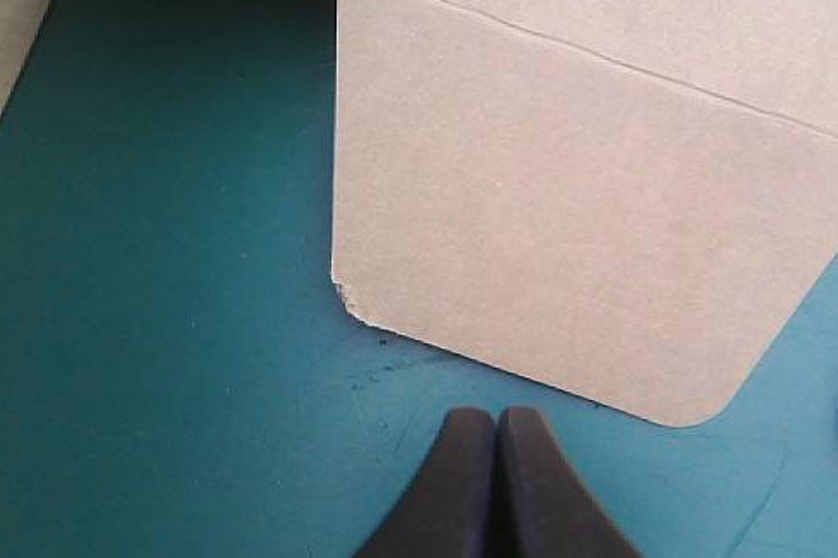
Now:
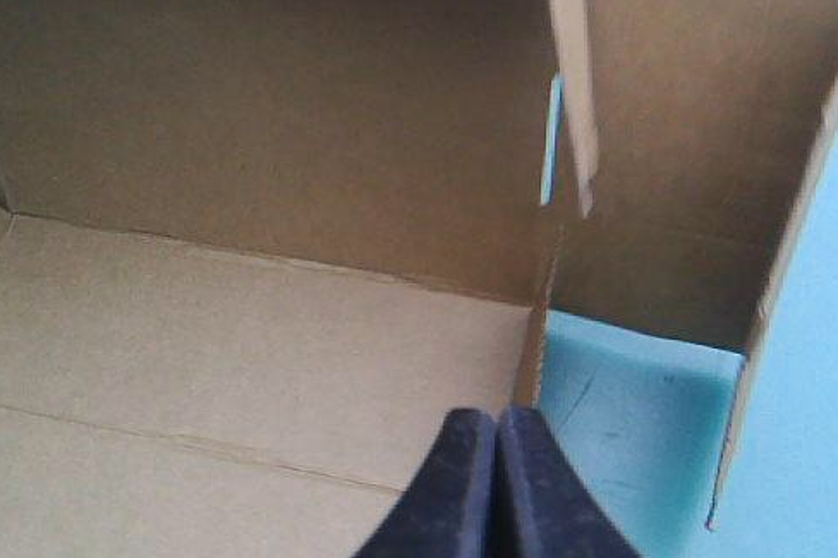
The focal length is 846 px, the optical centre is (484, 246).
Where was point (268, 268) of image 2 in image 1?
out of view
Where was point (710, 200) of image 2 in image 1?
out of view
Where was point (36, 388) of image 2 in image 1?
out of view
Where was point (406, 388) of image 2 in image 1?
out of view
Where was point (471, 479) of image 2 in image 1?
on the gripper
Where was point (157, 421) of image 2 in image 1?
out of view
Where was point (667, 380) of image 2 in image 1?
out of view
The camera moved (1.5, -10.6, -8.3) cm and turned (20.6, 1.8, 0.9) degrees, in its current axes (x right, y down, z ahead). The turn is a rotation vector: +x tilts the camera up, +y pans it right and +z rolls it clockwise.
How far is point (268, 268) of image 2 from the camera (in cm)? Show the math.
In image 1: out of view, so can't triangulate
Depth ≈ 42.9 cm
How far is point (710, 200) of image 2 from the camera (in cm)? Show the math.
In image 1: out of view, so can't triangulate
Depth ≈ 32.9 cm
